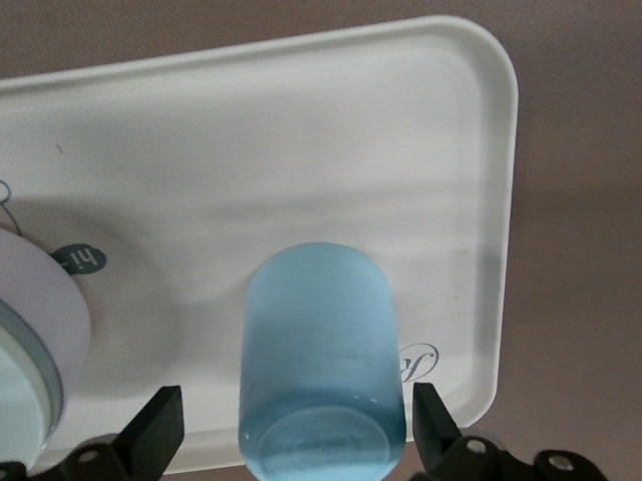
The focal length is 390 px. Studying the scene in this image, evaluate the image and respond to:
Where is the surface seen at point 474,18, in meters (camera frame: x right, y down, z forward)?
(0.058, -0.088, 0.149)

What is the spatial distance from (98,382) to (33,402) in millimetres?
77

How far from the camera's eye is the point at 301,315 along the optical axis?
14.2 centimetres

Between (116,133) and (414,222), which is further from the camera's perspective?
(414,222)

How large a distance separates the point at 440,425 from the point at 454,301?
0.307 ft

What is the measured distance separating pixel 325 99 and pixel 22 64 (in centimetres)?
11.7

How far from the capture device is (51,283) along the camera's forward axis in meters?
0.163

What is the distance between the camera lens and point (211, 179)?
16.9 cm

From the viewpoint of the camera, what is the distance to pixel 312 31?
14.8 cm

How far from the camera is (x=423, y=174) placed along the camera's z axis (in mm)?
172

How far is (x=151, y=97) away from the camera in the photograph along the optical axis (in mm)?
154

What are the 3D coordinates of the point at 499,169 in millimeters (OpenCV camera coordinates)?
(78, -33, 172)

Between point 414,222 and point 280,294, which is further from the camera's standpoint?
point 414,222

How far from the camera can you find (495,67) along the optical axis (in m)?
0.153

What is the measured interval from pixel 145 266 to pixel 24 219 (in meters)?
0.055

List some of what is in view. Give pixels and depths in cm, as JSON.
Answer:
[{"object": "cream tray", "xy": [302, 131], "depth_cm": 16.2}, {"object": "light blue cup", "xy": [321, 351], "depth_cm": 12.7}]

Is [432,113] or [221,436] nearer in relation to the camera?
[432,113]

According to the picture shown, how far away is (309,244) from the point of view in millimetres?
185
